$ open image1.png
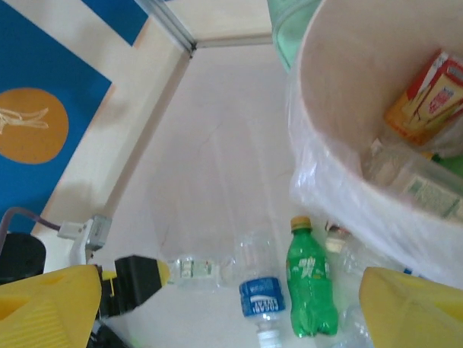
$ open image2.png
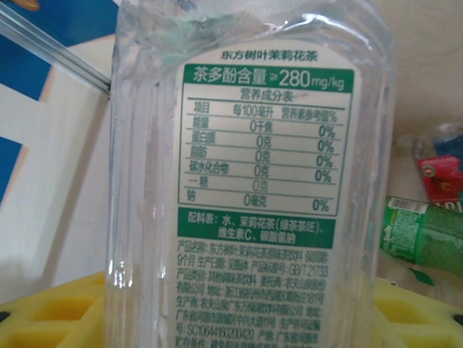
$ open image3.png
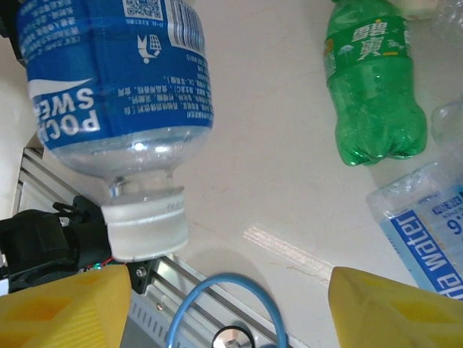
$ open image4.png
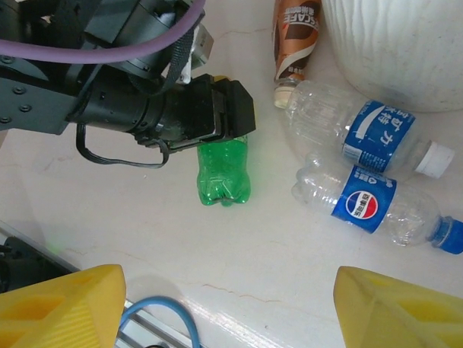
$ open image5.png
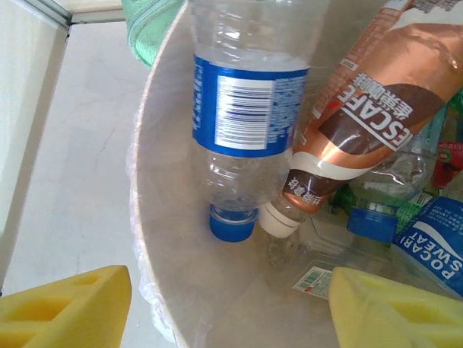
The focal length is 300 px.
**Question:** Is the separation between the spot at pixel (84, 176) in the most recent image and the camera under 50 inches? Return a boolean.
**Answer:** true

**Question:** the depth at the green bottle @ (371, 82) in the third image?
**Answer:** approx. 8.2 inches

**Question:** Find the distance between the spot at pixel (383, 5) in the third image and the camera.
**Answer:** approx. 8.4 inches

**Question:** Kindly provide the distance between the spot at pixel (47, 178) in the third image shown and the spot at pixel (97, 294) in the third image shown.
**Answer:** approx. 22.6 inches

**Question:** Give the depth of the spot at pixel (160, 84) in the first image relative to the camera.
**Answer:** approx. 33.9 inches

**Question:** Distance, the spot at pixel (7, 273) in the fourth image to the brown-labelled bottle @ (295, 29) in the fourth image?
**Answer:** approx. 19.1 inches

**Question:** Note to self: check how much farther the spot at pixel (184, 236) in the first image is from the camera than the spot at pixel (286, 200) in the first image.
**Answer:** approx. 3.3 inches

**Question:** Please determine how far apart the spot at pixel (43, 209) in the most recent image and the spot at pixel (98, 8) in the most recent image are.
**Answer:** approx. 17.5 inches

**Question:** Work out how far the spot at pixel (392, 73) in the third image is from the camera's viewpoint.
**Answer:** approx. 8.1 inches

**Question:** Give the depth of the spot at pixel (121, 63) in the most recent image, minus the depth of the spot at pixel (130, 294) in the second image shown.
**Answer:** 20.5 inches

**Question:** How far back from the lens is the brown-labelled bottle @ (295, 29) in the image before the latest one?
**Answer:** approx. 13.7 inches

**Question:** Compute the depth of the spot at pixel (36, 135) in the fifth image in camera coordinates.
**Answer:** approx. 26.4 inches

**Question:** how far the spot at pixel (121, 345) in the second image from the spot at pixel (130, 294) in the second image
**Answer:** approx. 0.4 inches

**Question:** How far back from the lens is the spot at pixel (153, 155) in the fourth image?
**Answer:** approx. 17.3 inches

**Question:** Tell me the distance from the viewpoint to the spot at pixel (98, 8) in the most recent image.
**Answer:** approx. 25.1 inches

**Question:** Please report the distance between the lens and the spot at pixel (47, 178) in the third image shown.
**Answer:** approx. 21.7 inches

